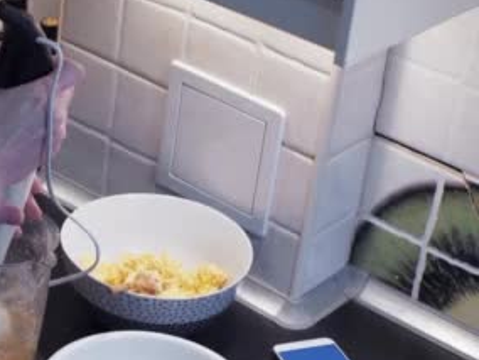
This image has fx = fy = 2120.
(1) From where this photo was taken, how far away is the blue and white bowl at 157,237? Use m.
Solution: 2.48 m
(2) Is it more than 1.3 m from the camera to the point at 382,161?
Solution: Yes
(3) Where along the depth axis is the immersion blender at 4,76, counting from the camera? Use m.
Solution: 1.97 m
